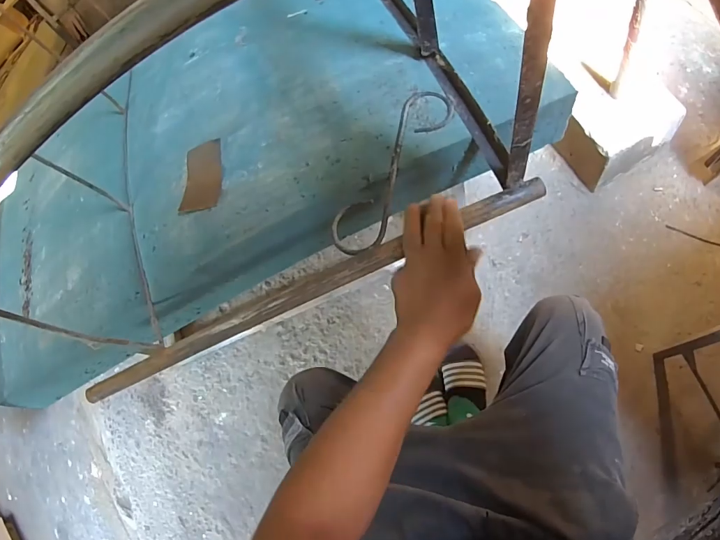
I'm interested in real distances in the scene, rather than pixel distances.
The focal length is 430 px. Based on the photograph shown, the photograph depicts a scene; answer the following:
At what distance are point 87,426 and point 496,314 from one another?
5.448ft

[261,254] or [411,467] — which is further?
[261,254]

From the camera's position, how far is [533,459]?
45.7cm

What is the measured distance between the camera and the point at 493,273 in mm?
1091

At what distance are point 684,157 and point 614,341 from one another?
0.634m

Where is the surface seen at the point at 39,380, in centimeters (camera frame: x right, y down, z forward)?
(-62.1, 19.7, 62.9)

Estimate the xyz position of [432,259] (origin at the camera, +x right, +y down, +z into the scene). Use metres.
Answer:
(0.078, -0.011, 0.456)

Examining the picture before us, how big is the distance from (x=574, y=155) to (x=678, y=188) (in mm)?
353

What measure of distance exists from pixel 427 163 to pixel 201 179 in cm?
33.0

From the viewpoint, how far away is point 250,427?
1.141m

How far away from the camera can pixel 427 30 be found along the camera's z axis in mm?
523

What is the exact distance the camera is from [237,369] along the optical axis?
1201 millimetres

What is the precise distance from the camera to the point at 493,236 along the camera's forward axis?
1.105m

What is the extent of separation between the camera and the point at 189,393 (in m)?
1.233

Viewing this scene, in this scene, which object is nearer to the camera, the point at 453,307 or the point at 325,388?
the point at 453,307

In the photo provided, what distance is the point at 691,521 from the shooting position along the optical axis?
70.7 cm

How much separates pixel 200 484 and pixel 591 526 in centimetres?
113.1

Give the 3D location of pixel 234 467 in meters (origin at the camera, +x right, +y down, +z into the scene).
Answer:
(-0.377, 0.567, 1.116)

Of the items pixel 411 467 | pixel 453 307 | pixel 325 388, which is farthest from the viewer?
pixel 325 388

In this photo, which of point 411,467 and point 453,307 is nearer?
point 453,307

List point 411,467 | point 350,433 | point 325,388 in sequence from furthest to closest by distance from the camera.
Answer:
point 325,388, point 411,467, point 350,433

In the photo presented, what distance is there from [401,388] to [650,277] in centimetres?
92.4

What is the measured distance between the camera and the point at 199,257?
0.561 metres
